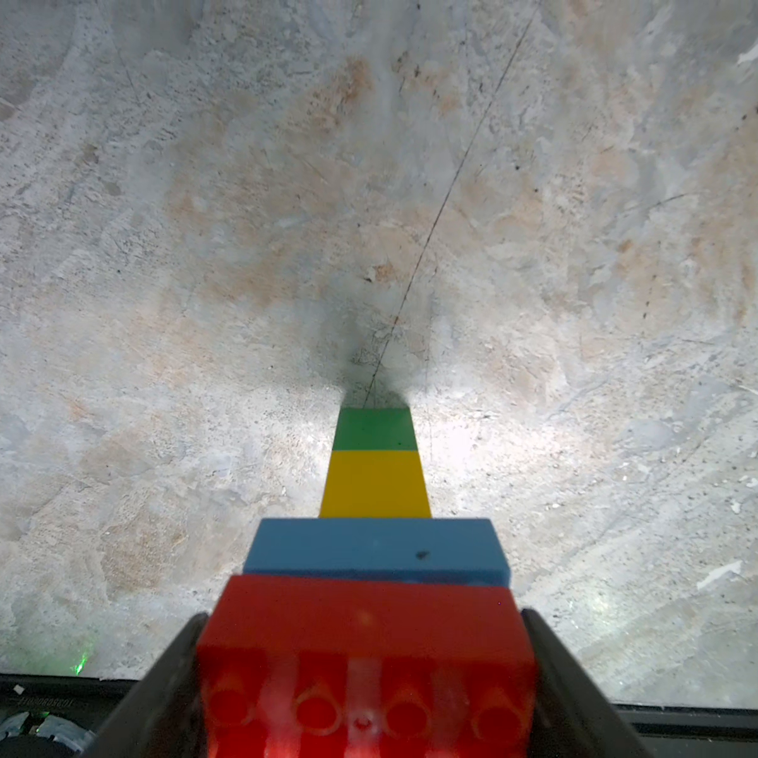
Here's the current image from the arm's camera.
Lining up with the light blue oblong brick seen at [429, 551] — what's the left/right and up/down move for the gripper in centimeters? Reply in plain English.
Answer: Go 1.5 cm to the right and 0.9 cm up.
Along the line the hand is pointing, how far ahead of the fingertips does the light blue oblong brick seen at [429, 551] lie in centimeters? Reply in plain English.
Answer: 1.3 cm forward.
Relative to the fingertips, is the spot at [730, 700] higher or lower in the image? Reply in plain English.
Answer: In the image, the spot at [730, 700] appears lower than the fingertips.
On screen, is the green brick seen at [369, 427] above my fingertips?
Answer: Yes.
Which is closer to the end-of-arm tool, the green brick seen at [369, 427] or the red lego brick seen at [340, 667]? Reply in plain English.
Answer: The closer one is the red lego brick.
